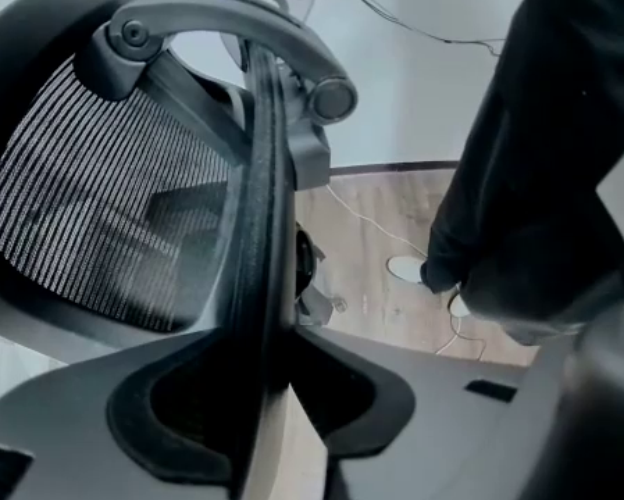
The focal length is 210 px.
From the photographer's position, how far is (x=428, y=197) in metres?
1.128

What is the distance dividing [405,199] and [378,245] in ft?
1.031

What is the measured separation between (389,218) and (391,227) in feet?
0.156

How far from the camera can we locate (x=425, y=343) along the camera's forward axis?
920 mm

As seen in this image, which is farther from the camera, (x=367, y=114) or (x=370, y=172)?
(x=370, y=172)

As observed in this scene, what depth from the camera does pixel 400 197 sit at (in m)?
1.142

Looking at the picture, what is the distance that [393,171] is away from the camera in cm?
119.9

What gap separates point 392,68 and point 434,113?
13.08 inches

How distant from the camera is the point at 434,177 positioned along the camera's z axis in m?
1.164

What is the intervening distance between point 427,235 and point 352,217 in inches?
15.70

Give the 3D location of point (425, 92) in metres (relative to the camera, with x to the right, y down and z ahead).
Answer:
(0.566, -0.702, 0.805)

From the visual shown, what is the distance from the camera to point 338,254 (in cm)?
107.8

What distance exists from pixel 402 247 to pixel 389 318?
347mm

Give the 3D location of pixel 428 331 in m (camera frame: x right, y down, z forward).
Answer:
(0.551, 0.375, 0.937)

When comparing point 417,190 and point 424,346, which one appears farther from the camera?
point 417,190

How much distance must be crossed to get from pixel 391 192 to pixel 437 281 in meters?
0.548

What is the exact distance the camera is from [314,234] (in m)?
1.124

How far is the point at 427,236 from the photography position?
1.060 metres

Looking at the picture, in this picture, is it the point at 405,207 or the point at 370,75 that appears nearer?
the point at 370,75

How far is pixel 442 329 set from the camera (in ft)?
3.057

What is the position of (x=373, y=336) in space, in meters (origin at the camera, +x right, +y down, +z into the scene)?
(0.289, 0.396, 0.953)
